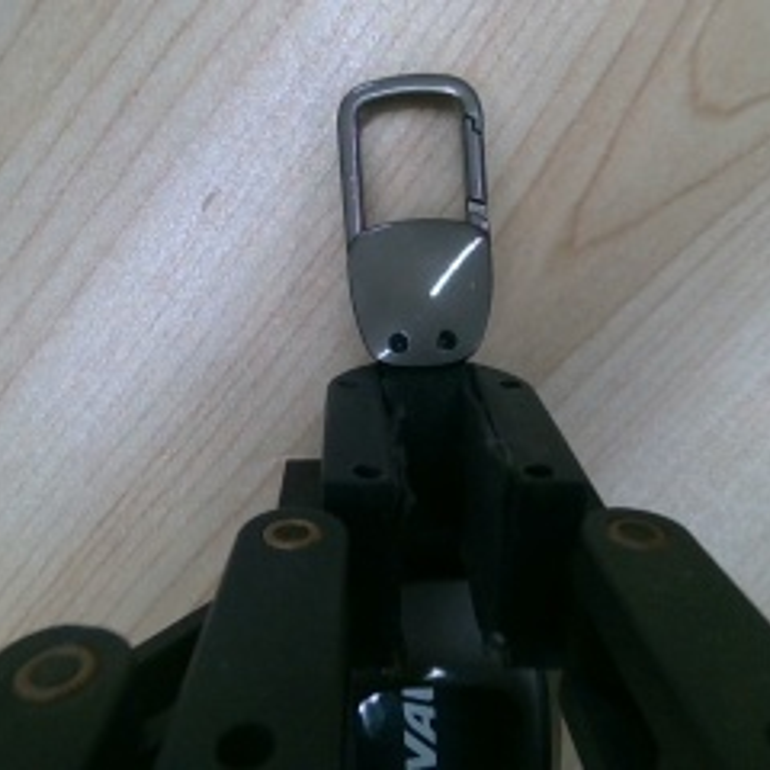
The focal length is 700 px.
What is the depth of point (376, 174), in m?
0.11
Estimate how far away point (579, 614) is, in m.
0.08
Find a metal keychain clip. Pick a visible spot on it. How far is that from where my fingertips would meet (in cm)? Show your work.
Where the fingertips would meet: pixel (412, 431), depth ≈ 11.4 cm
Metal keychain clip: pixel (421, 280), depth ≈ 8.8 cm
Ahead = object depth - fingertip depth = 8.8 - 11.4 = -2.6 cm
Right of the fingertips ≈ -0.1 cm
Down from the fingertips ≈ -2.1 cm
Distance = sqrt(ahead^2 + right^2 + down^2) = sqrt((-2.6)^2 + (-0.1)^2 + (-2.1)^2) = 3.3 cm
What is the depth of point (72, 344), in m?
0.12
